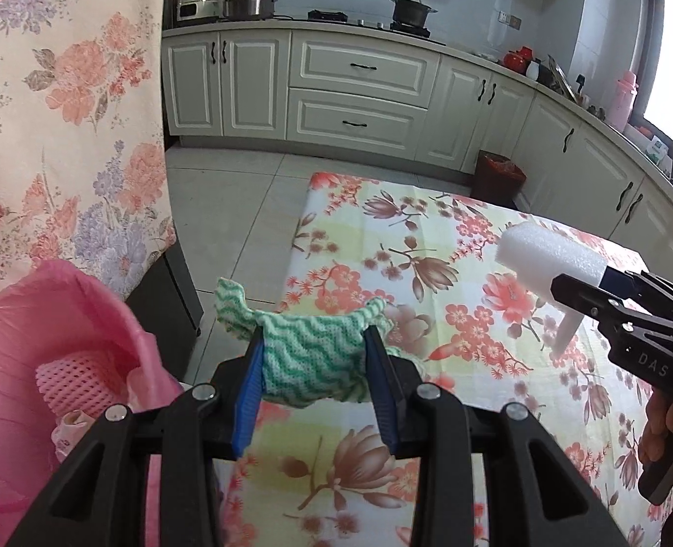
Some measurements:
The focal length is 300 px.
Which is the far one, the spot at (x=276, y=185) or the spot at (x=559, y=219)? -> The spot at (x=276, y=185)
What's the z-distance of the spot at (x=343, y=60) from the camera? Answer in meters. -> 1.20 meters
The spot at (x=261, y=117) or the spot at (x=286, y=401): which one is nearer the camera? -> The spot at (x=286, y=401)
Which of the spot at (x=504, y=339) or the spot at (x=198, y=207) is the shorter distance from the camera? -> The spot at (x=504, y=339)
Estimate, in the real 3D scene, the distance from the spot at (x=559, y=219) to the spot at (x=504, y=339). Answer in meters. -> 1.20 meters
